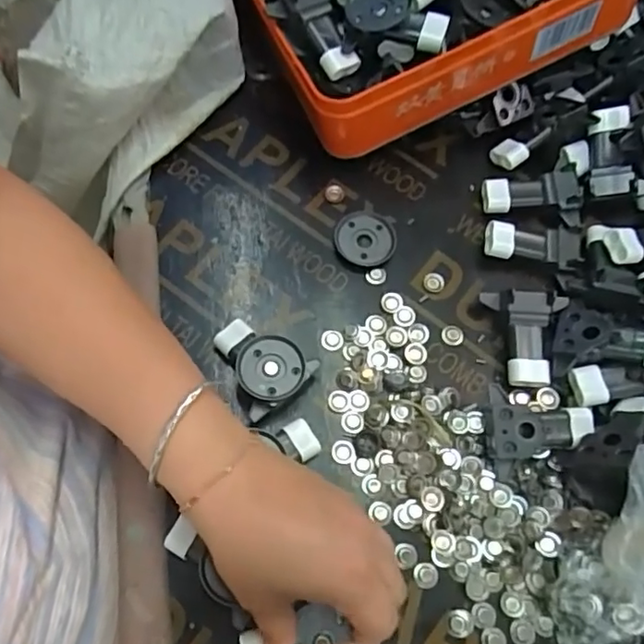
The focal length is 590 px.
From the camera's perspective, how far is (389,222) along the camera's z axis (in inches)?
17.60

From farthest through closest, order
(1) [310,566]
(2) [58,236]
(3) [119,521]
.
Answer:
(3) [119,521] > (2) [58,236] > (1) [310,566]

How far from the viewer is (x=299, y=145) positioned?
46.2 cm

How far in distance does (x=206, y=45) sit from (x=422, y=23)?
0.502 ft

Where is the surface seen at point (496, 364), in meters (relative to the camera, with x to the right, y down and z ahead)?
(0.117, 0.030, 0.412)

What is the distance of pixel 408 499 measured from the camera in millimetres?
366

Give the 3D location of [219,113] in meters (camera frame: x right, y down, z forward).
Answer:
(-0.082, -0.163, 0.469)

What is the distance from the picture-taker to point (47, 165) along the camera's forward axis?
42.8cm

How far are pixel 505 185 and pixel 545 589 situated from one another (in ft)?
0.905

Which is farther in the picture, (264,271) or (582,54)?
(582,54)

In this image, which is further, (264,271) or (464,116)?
(464,116)

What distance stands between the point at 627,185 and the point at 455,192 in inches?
4.60

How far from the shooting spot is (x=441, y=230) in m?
0.451

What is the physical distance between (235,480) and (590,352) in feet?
0.817

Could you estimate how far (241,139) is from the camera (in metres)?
0.465

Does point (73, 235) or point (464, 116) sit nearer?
point (73, 235)

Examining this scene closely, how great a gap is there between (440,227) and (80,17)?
11.12 inches

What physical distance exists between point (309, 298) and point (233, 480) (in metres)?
0.178

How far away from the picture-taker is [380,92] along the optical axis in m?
0.400

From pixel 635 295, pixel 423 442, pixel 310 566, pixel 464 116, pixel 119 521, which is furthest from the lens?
pixel 464 116

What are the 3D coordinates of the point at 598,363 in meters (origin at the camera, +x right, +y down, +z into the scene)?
(0.174, 0.028, 0.393)

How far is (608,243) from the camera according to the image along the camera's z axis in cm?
43.2

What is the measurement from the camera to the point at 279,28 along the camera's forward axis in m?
0.418
